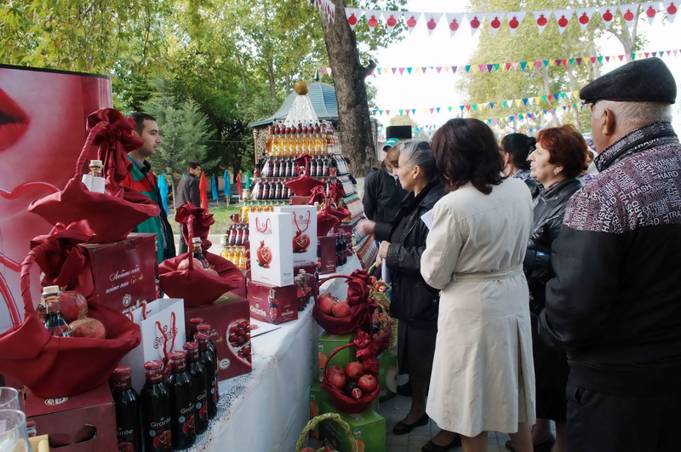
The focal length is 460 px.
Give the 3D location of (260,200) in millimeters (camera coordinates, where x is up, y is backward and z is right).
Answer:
(249, -4473, -784)

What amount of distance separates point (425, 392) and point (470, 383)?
130 centimetres

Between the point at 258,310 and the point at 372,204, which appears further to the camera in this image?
the point at 372,204

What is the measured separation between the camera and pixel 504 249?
2045 mm

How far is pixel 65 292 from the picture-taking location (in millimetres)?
1177

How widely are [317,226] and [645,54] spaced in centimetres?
1427

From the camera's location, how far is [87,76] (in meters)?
1.84

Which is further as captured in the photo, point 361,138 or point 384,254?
point 361,138

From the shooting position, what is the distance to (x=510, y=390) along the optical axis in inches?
82.4

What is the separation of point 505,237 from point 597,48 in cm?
3104

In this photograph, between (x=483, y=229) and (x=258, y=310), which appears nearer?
(x=483, y=229)

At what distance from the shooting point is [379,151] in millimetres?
28641

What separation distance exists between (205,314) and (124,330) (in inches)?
20.8

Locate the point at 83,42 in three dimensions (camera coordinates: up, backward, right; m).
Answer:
(2.28, -5.69, -3.18)

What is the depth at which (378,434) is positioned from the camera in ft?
8.50

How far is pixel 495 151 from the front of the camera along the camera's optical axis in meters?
2.12

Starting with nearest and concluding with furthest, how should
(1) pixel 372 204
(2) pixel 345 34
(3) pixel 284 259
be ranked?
(3) pixel 284 259, (1) pixel 372 204, (2) pixel 345 34

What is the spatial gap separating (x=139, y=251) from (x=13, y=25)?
4.97m

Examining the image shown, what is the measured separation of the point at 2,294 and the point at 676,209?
2189 mm

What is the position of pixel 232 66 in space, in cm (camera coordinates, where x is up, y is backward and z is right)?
(997, -2873, -674)

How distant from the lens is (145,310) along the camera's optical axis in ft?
4.73

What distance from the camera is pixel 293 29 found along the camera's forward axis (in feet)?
35.2

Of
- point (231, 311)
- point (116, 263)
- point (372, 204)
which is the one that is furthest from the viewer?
point (372, 204)
